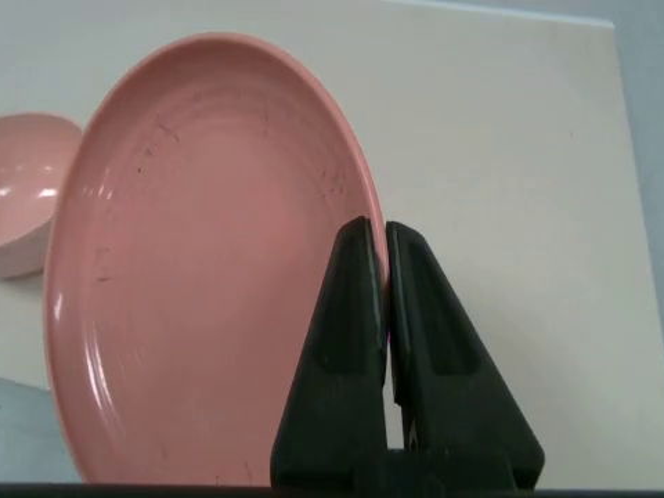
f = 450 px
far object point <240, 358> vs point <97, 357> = point <97, 357>
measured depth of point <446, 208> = 43.7 cm
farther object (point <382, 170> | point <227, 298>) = point <382, 170>
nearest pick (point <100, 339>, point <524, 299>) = point <100, 339>
